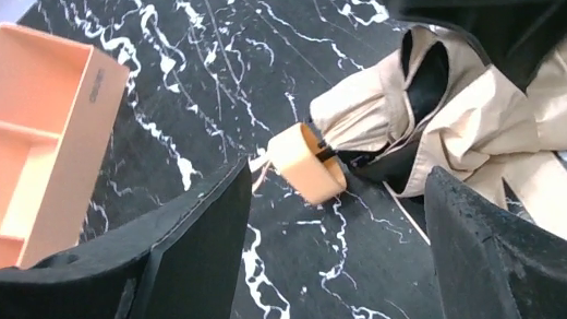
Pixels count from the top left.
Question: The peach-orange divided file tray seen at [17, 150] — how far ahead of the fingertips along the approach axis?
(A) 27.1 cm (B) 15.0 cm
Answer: (B) 15.0 cm

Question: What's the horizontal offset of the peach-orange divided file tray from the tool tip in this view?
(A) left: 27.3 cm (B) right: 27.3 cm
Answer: (A) left: 27.3 cm

